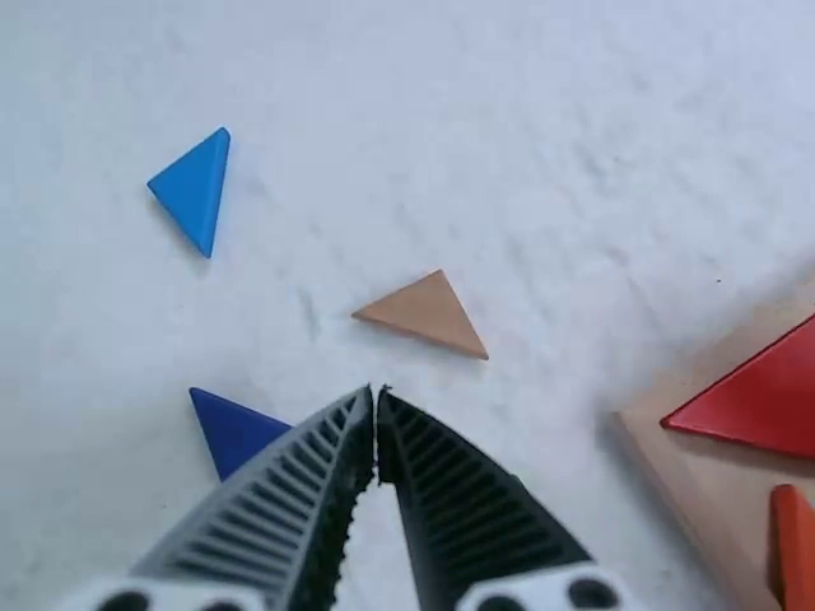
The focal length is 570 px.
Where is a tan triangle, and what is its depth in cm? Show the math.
Location: (428, 316)
Opposite edges: (419, 337), (441, 270)
Apparent size = sqrt((441 - 419)^2 + (337 - 270)^2) = 71 px
Real size: about 2.4 cm
Depth = focal length * real size / apparent size = 570 * 2.4 / 71 = 19.3 cm
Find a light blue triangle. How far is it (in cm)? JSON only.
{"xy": [195, 187], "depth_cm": 19.7}
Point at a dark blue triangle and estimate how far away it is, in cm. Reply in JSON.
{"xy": [236, 428], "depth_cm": 18.3}
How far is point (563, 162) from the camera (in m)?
0.21
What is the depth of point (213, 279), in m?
0.20
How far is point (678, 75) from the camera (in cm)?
21.5
